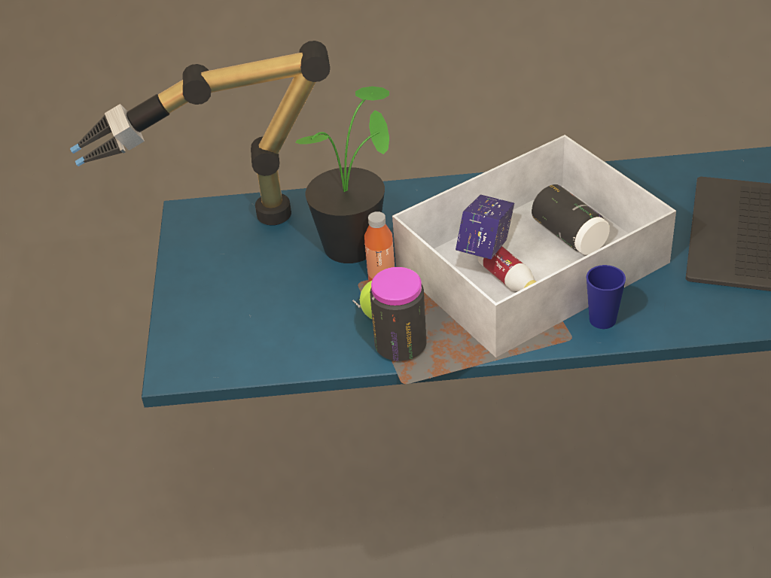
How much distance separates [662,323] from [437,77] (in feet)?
6.882

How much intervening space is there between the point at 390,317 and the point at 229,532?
92.5 cm

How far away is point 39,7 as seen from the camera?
4587mm

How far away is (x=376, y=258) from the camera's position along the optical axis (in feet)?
7.182

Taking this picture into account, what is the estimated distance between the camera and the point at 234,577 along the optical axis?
2.623m

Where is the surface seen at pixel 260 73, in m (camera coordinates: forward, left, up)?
(2.195, 0.224, 0.386)

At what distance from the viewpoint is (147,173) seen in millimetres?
3748

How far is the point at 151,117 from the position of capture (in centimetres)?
223.1

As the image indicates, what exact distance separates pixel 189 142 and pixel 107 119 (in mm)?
1634

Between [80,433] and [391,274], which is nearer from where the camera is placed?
[391,274]

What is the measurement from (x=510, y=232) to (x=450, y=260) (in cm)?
13.8

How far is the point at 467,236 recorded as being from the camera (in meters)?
2.135

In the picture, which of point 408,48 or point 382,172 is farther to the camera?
point 408,48

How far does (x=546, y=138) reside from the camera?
375.4cm

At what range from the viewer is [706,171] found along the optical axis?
7.970 feet

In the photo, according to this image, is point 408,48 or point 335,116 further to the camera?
point 408,48

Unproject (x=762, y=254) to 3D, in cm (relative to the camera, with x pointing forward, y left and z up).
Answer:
(221.5, -68.1, 6.2)
